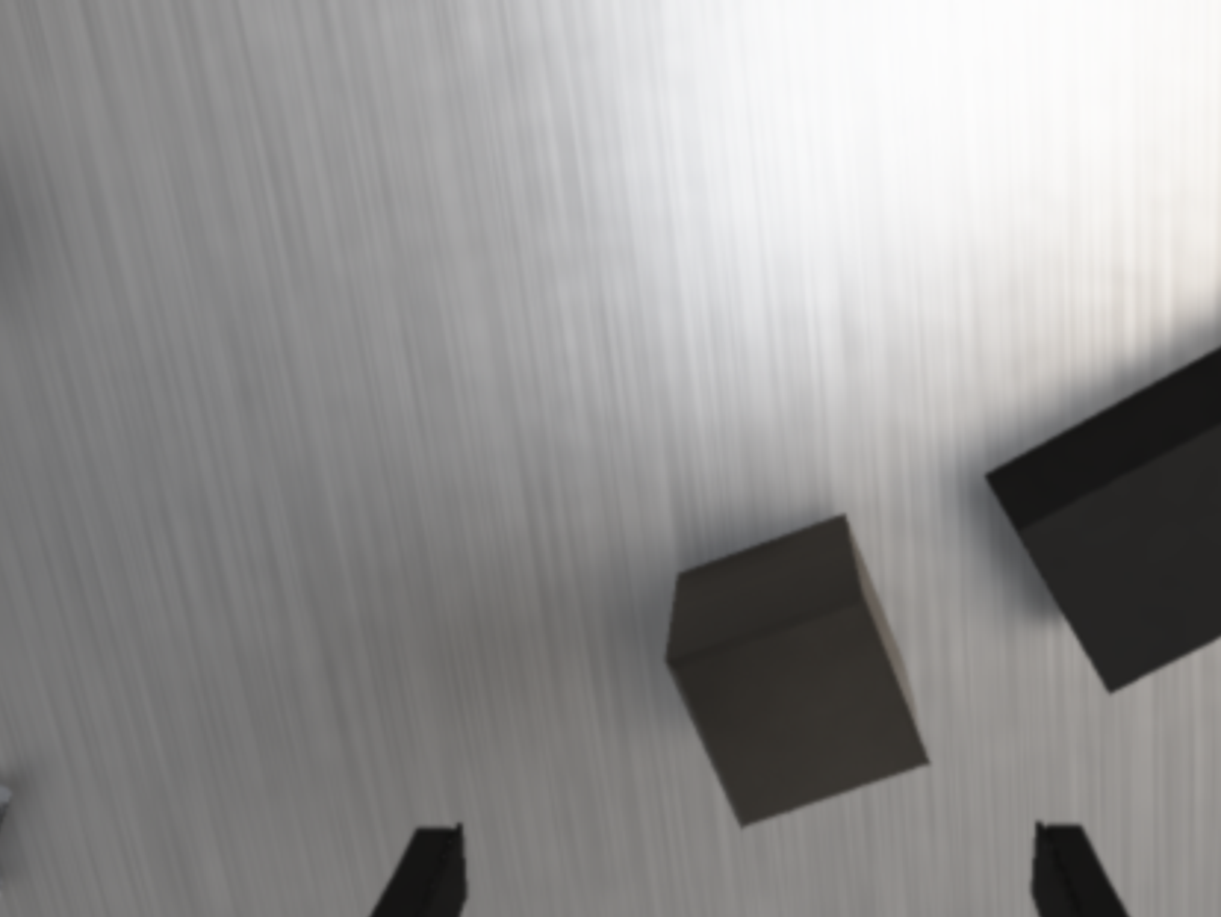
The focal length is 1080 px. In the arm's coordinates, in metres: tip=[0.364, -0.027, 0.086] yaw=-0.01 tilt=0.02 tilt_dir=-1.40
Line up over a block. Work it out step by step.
Block: at (791, 673)
Where the gripper would land: (749, 537)
Offset right in the picture ~ 0.008 m
Offset up in the picture ~ -0.009 m
Picture right, in the arm's axes = (cos(yaw), sin(yaw)) = (cos(-0.01), sin(-0.01)) = (1.000, -0.010)
Picture up, in the arm's axes = (-sin(yaw), cos(yaw)) = (0.010, 1.000)
Move = offset right * picture right + offset up * picture up = 0.008 * (1.000, -0.010) + (-0.009) * (0.010, 1.000) = (0.008, -0.009) m
Target = tip + move = (0.364, -0.027) + (0.008, -0.009) = (0.372, -0.036) m
Length of the move = sqrt(0.008**2 + (-0.009)**2) = 0.012 m
Already lined up (within 0.02 m)? 0.012 < 0.02, so yes
